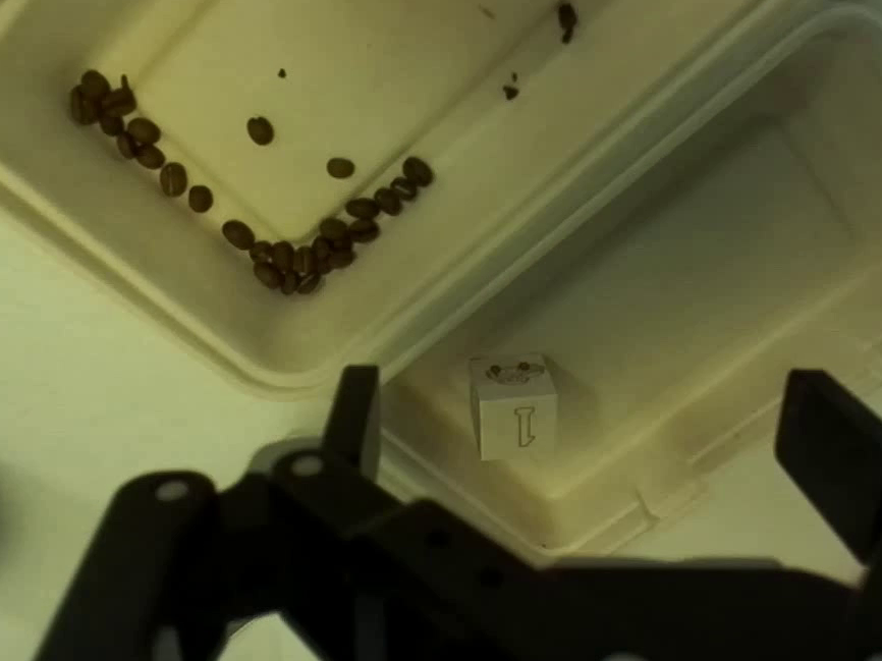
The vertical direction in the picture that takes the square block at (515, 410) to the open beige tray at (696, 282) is up.
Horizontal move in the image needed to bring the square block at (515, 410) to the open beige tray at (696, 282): right.
